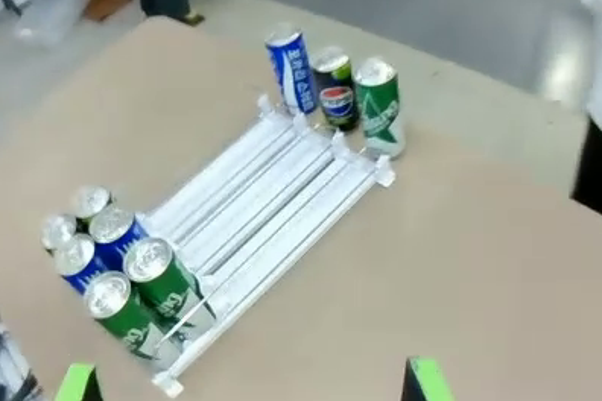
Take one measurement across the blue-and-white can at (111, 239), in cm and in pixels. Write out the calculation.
Physical size ≈ 5.6 cm
Edge pixels: (97, 252), (136, 218)
Apparent size = √((136 - 97)² + (252 - 218)²) = 52 px
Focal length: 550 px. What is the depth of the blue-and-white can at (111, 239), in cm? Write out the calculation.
Depth = focal length · physical size / apparent size = 550 · 5.6 / 52 = 59.2 cm
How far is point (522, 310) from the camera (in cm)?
53.2
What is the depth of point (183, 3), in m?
2.651
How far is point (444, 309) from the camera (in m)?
0.562
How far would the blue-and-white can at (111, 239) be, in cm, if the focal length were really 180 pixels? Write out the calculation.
Depth = focal length · physical size / apparent size = 180 · 5.6 / 52 = 19.4 cm
